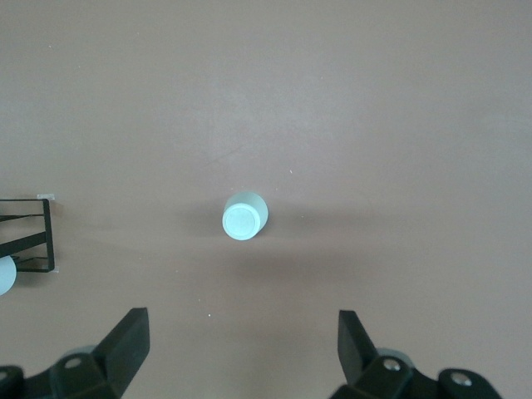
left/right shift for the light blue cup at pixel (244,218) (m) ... 0.02 to the left
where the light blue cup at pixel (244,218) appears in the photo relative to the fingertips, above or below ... above
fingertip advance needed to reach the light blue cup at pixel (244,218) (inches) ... 12
